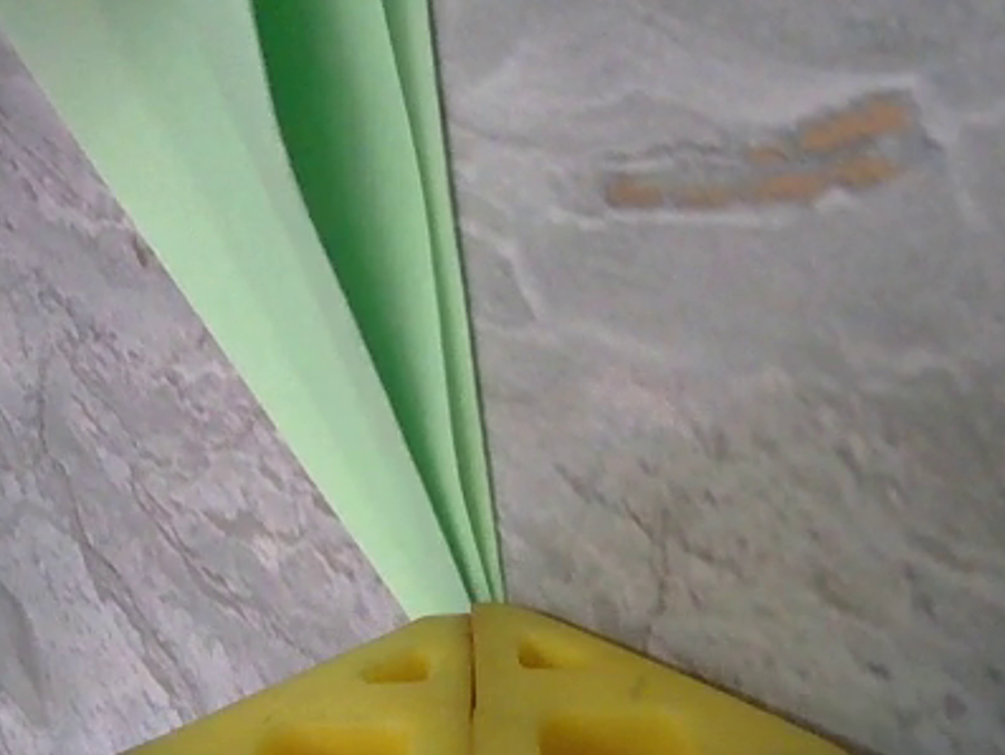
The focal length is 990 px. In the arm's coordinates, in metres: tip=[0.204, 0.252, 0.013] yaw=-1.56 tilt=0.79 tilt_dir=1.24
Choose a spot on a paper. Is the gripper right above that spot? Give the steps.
Paper: pixel (297, 62)
Going straight down, the gripper lands at: (494, 652)
Error right in the picture: about -0.019 m
Error up in the picture: about 0.056 m
Picture right, in the arm's axes = (cos(yaw), sin(yaw)) = (cos(-1.56), sin(-1.56)) = (0.011, -1.000)
Picture up, in the arm's axes = (-sin(yaw), cos(yaw)) = (1.000, 0.011)
Move = error right * picture right + error up * picture up = -0.019 * (0.011, -1.000) + 0.056 * (1.000, 0.011) = (0.056, 0.020) m
Target = tip + move = (0.204, 0.252) + (0.056, 0.020) = (0.260, 0.272) m
Distance to move = sqrt(0.056^2 + 0.020^2) = 0.059 m
Lined up (within 0.02 m)? 0.059 >= 0.02, so no
